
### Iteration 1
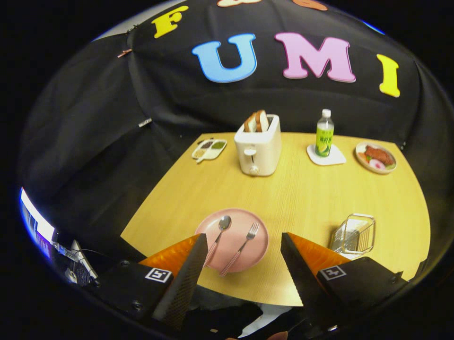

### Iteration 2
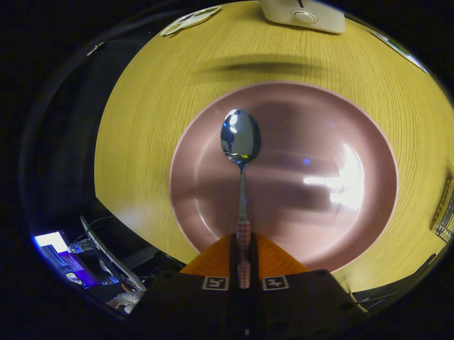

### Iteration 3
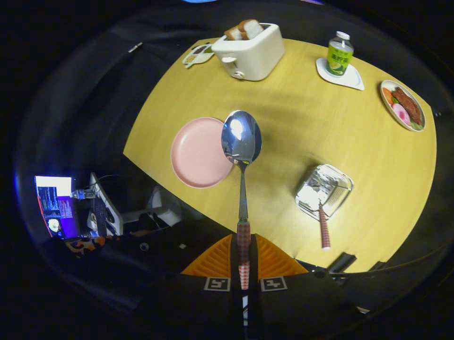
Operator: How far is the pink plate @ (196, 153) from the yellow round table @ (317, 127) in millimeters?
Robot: 328
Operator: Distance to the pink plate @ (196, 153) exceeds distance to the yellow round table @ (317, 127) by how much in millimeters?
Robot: 131
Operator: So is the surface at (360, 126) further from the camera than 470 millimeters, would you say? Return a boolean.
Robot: false
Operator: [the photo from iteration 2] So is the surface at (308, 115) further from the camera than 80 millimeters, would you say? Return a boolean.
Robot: true
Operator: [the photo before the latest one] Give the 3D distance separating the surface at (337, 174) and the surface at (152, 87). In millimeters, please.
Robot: 305
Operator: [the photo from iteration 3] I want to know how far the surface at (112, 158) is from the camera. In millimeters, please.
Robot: 937
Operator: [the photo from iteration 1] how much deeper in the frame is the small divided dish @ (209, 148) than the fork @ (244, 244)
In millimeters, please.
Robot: 437
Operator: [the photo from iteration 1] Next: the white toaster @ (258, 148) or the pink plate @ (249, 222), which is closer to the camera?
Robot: pink plate
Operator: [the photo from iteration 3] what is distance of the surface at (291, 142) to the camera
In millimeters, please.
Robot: 331
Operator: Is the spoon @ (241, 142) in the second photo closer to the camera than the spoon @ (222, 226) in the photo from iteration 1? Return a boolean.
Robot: true
